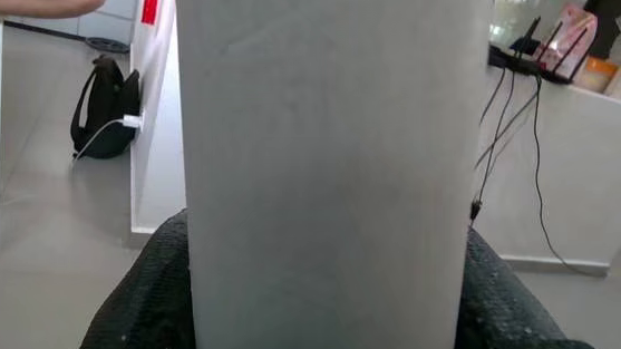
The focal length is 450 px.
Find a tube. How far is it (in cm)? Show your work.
Pixel: (321, 170)
Edge pixels: (185, 169), (471, 169)
Apparent size = 471 - 185 = 286 px
Real size: about 3.6 cm
Distance from the camera = focal length * real size / apparent size = 450 * 3.6 / 286 = 5.7 cm
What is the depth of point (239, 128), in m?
0.054
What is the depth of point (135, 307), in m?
0.061
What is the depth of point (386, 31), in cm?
5.2
